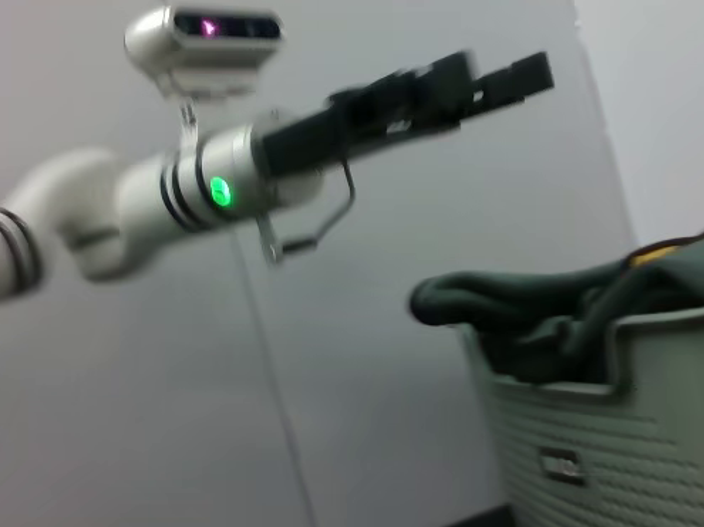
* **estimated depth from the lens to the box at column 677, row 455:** 41 cm
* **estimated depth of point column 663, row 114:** 77 cm
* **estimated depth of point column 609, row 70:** 83 cm
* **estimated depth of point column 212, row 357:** 76 cm
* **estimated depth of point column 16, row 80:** 74 cm
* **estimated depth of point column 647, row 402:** 42 cm
